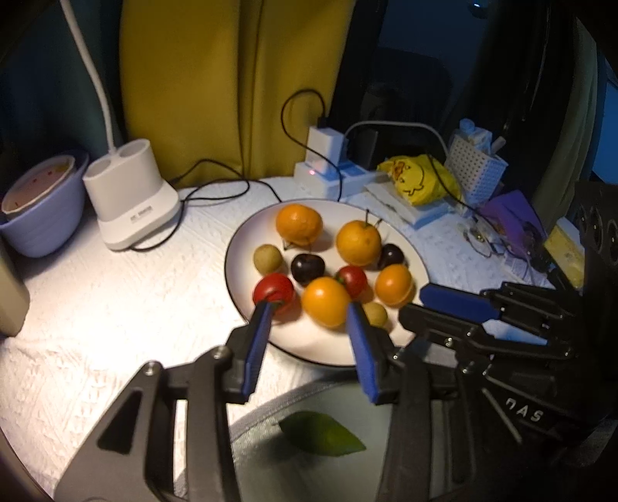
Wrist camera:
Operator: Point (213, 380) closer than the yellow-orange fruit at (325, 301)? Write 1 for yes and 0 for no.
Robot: 1
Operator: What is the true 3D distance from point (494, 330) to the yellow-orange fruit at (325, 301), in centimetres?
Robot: 20.5
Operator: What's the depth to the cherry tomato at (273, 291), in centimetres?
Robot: 16.2
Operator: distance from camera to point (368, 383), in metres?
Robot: 0.072
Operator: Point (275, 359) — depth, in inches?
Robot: 6.1
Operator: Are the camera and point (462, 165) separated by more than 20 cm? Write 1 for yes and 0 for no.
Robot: 1
